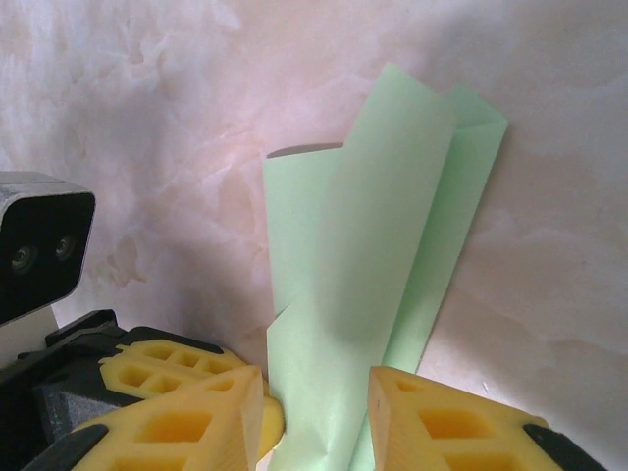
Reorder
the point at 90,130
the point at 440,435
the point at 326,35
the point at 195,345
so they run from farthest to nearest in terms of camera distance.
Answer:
the point at 90,130 > the point at 195,345 > the point at 326,35 > the point at 440,435

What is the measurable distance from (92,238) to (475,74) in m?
0.238

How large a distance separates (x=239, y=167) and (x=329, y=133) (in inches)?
1.71

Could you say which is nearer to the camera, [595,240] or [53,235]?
[595,240]

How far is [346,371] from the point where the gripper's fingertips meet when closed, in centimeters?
3.3

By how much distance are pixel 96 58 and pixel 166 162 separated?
89 mm

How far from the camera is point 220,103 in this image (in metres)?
0.151

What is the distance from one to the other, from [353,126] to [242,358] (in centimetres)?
10.4

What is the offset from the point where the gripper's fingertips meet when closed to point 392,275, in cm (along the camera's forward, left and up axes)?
(1.7, -2.2, 2.5)

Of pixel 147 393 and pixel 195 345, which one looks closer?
pixel 147 393

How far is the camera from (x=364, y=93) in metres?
0.110

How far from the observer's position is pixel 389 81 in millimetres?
105

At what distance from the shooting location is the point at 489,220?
0.305ft

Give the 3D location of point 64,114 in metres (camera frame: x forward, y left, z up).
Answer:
(0.251, 0.164, 0.082)

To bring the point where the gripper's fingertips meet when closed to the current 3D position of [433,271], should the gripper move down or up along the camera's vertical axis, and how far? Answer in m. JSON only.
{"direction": "up", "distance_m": 0.027}

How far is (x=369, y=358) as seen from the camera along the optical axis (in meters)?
0.119

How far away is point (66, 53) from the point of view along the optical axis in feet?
0.777

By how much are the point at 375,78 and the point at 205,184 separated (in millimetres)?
86

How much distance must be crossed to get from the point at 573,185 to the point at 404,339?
0.190 ft

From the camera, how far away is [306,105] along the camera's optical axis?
12.4 cm

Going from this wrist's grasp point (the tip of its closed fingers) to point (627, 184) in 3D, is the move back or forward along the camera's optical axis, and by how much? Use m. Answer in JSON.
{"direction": "back", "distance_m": 0.017}

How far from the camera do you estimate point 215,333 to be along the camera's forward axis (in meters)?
0.171

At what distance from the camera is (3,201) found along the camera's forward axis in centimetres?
11.0

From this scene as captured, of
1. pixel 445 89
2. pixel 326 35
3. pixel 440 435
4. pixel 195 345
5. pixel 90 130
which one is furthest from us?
pixel 90 130

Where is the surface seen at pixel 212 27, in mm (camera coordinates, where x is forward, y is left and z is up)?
(148, 39, 82)

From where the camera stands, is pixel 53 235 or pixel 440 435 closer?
pixel 440 435

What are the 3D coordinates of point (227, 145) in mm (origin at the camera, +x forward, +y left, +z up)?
(151, 34, 37)
